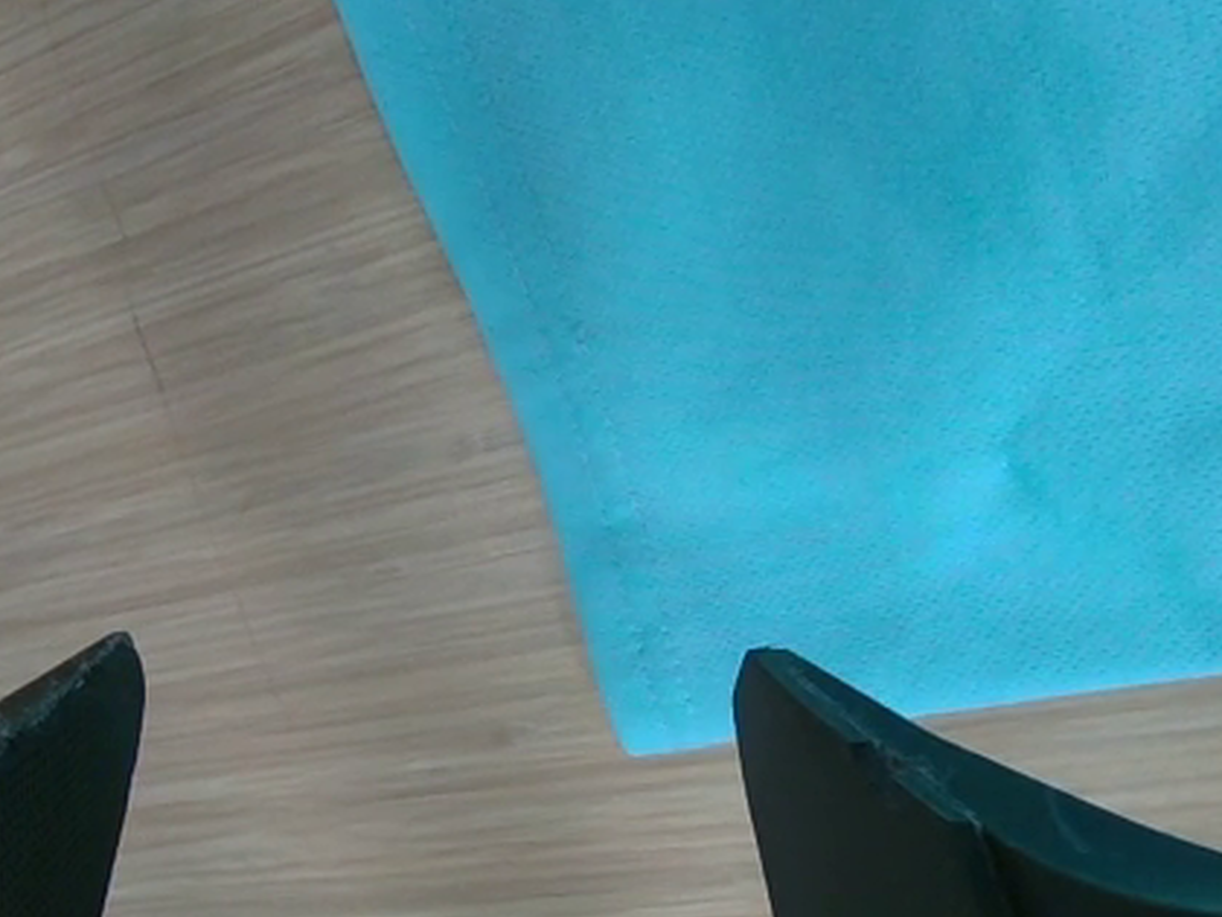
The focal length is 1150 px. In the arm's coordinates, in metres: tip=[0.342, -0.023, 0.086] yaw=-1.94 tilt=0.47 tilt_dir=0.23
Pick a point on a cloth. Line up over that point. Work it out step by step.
Cloth: at (915, 193)
Going straight down, the gripper lands at: (557, 447)
Offset right in the picture ~ 0.054 m
Offset up in the picture ~ 0.050 m
Picture right, in the arm's axes = (cos(yaw), sin(yaw)) = (cos(-1.94), sin(-1.94)) = (-0.361, -0.933)
Picture up, in the arm's axes = (-sin(yaw), cos(yaw)) = (0.933, -0.361)
Move = offset right * picture right + offset up * picture up = 0.054 * (-0.361, -0.933) + 0.050 * (0.933, -0.361) = (0.027, -0.068) m
Goal = tip + move = (0.342, -0.023) + (0.027, -0.068) = (0.369, -0.091) m
Length of the move = sqrt(0.027**2 + (-0.068)**2) = 0.073 m
Lined up before the move (within 0.02 m)? 0.073 >= 0.02, so no
